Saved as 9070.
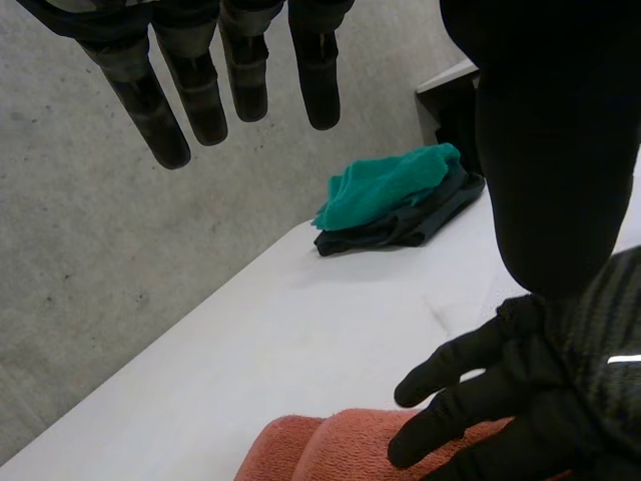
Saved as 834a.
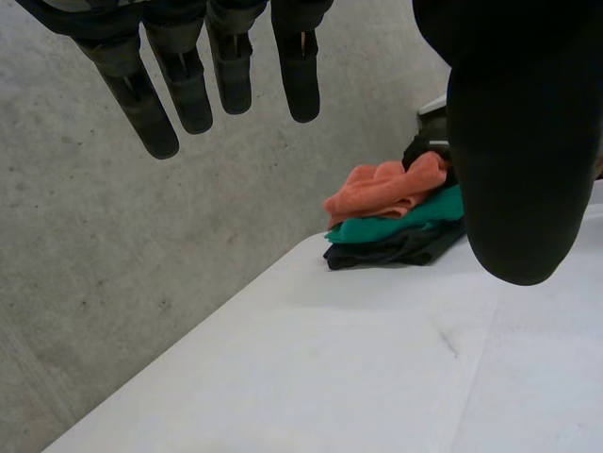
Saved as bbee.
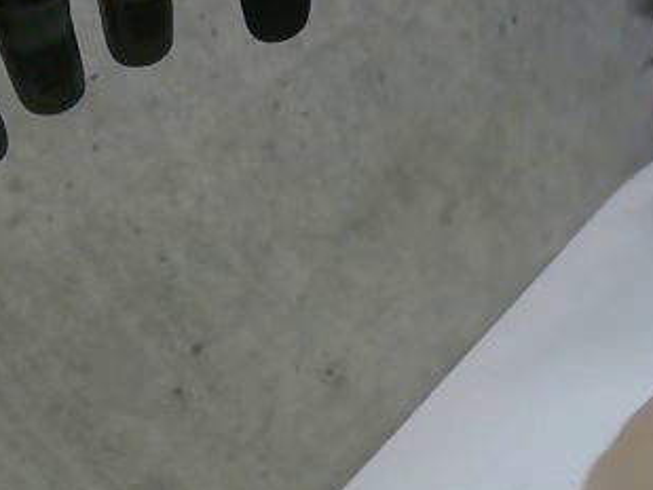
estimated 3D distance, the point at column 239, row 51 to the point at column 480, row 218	27.7 centimeters.
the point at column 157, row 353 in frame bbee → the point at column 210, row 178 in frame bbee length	16.0 centimeters.
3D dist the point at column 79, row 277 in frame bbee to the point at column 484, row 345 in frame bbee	36.1 centimeters.
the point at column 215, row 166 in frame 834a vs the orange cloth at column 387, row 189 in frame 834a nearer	The orange cloth at column 387, row 189 in frame 834a.
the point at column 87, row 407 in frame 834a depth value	57.7 centimeters.
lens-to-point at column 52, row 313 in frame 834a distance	56.1 centimeters.
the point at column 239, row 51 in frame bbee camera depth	76.4 centimeters.
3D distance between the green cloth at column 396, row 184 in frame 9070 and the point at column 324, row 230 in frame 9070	16.7 centimeters.
